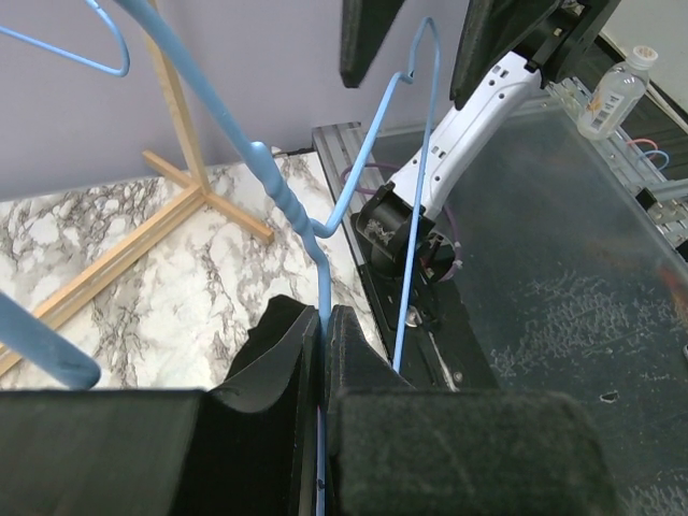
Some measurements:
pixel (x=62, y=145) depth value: 64 centimeters.
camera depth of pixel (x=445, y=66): 72 centimeters.
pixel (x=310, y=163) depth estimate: 72 centimeters.
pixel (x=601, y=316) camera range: 60 centimeters.
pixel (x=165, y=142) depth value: 69 centimeters.
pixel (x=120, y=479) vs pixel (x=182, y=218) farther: Pixel (x=182, y=218).
